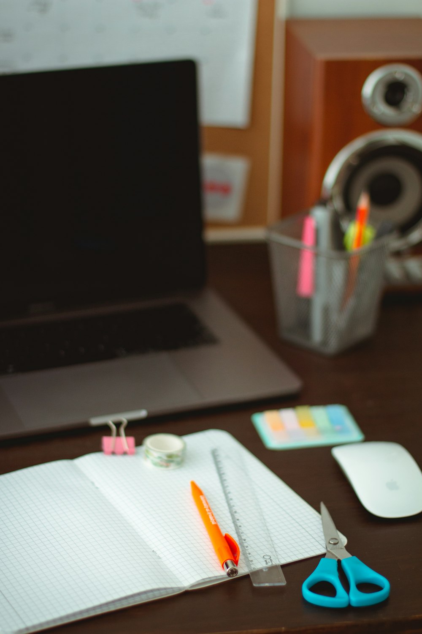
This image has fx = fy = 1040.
the clear plastic ruler width estimate	25 mm
the white page at (x=181, y=513) width estimate	132 mm
the colorful sticky note tab set/the scissors farther from lens	the colorful sticky note tab set
the colorful sticky note tab set actual length	99 mm
